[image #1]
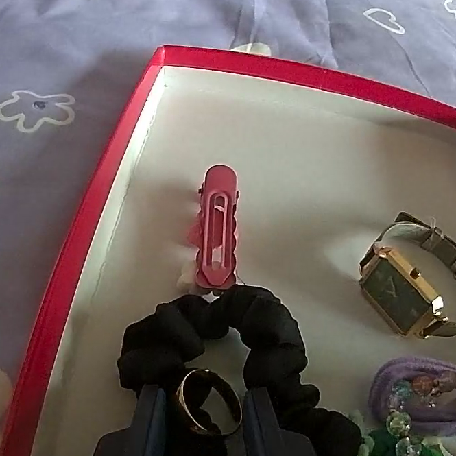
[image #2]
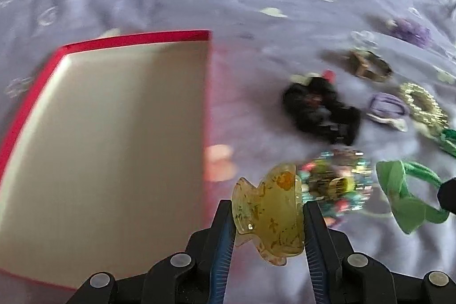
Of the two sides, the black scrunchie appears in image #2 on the right.
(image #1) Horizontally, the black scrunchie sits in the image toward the left.
